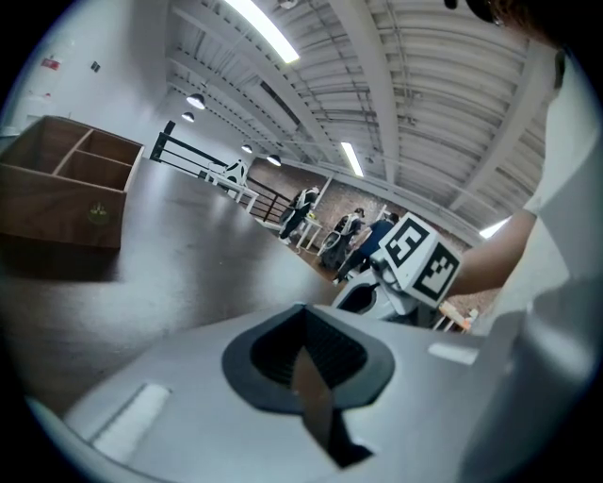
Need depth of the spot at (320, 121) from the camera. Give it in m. 2.566m
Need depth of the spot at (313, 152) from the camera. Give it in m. 3.862m
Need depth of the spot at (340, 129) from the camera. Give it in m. 2.541m
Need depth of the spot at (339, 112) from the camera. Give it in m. 2.061m
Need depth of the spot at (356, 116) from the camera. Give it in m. 1.955m
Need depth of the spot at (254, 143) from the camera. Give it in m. 4.611m
